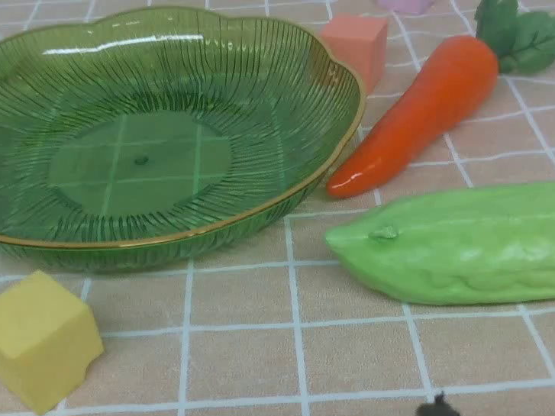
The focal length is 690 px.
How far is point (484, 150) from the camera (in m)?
0.39
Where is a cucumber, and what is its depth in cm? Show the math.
Pixel: (528, 241)
Endpoints: (479, 188), (490, 303)
Size in the image = sqrt((490 - 479)^2 + (303 - 188)^2) = 116 px
Physical size: about 4.9 cm
Depth = focal length * physical size / size in the image = 690 * 4.9 / 116 = 29.1 cm
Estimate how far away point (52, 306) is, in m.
0.27
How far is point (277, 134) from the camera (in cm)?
40.9
